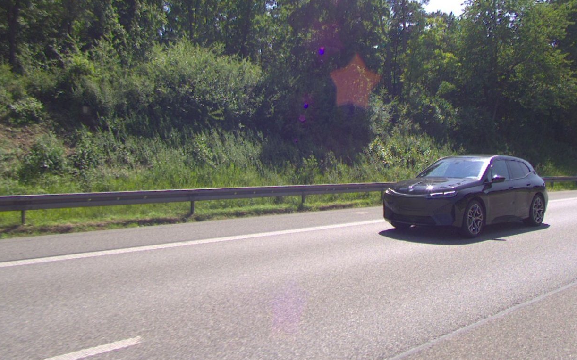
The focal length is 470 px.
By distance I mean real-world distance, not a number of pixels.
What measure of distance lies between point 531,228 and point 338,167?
1160cm

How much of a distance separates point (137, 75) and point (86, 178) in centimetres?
680

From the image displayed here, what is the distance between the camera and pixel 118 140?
17.1 metres

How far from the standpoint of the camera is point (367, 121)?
27.6 metres

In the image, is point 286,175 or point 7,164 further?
point 286,175

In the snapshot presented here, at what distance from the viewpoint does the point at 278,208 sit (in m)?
14.1

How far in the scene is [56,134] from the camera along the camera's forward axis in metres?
16.2

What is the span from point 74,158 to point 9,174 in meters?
1.92

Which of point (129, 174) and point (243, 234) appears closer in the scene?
point (243, 234)

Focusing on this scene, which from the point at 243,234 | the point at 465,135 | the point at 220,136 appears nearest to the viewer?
the point at 243,234

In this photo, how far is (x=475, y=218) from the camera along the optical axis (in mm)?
9437

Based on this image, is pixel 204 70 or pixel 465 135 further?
pixel 465 135

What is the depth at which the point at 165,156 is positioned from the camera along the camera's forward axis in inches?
665

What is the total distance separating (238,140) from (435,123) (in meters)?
16.9

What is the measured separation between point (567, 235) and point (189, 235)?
7.67 meters

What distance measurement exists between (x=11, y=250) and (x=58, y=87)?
39.1ft

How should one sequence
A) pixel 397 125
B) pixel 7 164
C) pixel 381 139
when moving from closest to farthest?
pixel 7 164, pixel 381 139, pixel 397 125

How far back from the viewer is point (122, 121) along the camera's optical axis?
1803cm

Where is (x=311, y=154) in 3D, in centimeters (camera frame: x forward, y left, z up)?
(2158, -105, 114)

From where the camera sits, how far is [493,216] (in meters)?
9.96

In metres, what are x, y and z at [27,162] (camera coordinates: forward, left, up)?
(14.11, 7.89, 0.52)

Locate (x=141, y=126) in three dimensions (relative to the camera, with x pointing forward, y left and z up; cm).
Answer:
(1804, 570, 200)

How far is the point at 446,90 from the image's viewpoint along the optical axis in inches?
1482
